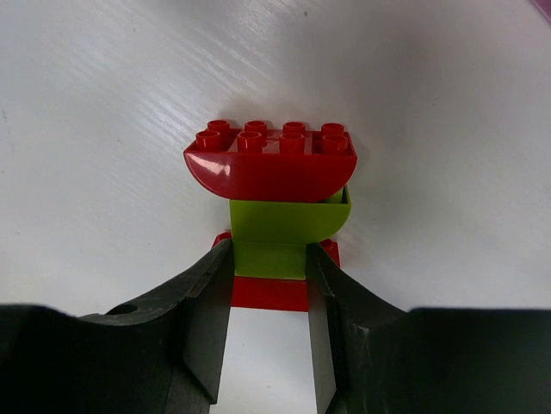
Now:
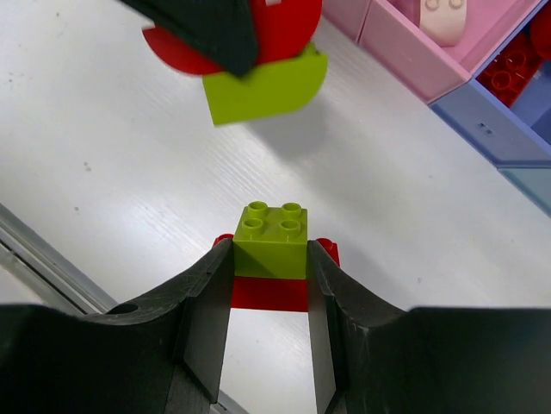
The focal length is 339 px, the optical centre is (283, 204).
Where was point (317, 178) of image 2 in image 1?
hidden
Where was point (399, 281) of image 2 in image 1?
hidden
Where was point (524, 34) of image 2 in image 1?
out of view
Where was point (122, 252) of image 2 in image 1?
[64, 301]
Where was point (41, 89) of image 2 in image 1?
out of view
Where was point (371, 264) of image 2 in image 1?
hidden
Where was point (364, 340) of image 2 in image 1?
on the gripper
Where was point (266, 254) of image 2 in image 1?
moved
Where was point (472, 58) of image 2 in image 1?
out of view
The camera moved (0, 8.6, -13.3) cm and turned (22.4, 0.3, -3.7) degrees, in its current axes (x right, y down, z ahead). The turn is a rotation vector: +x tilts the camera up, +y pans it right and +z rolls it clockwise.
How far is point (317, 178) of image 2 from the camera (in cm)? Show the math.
Match in image 1: hidden, so can't triangulate
Estimated depth: about 28.2 cm
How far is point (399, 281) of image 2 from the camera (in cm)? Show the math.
Match in image 1: hidden, so can't triangulate
Estimated depth: about 28.4 cm
